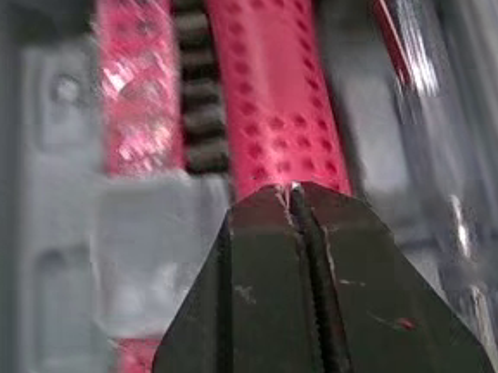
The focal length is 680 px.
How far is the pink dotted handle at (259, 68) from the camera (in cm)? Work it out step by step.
Actual size ≈ 2.0 cm
Edge pixels: (219, 75), (318, 59)
Size in the image = √((318 − 219)² + (75 − 59)²) = 100 px
Depth = focal length × actual size ÷ size in the image = 680 × 2.0 ÷ 100 = 13.6 cm
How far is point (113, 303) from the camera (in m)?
0.13
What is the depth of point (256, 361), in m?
0.06
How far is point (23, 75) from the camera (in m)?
0.16
